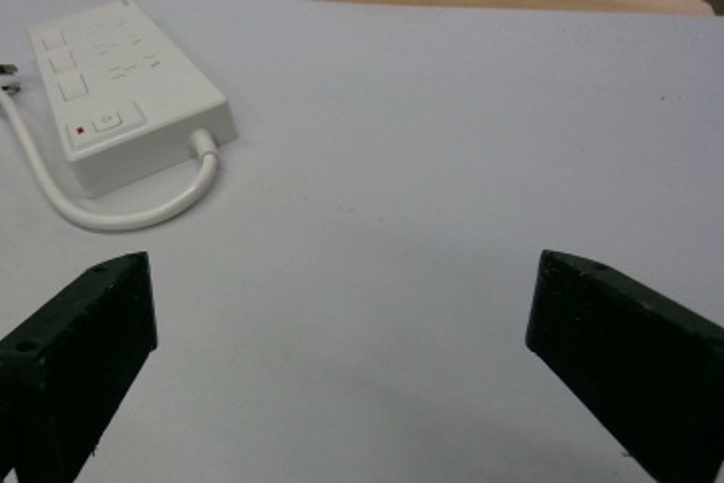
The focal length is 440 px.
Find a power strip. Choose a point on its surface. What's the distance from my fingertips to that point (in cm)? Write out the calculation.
Where the fingertips would meet: at (337, 266), depth ≈ 11.2 cm
Power strip: at (133, 95), depth ≈ 24.1 cm
Ahead = object depth - fingertip depth = 24.1 - 11.2 = 12.9 cm
Right of the fingertips ≈ -10.3 cm
Down from the fingertips ≈ -8.7 cm
Distance = √(ahead² + right² + down²) = √(12.9² + (-10.3)² + (-8.7)²) = 18.7 cm
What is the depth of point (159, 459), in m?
0.13
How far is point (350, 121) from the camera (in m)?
0.24
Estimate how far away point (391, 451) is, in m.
0.13
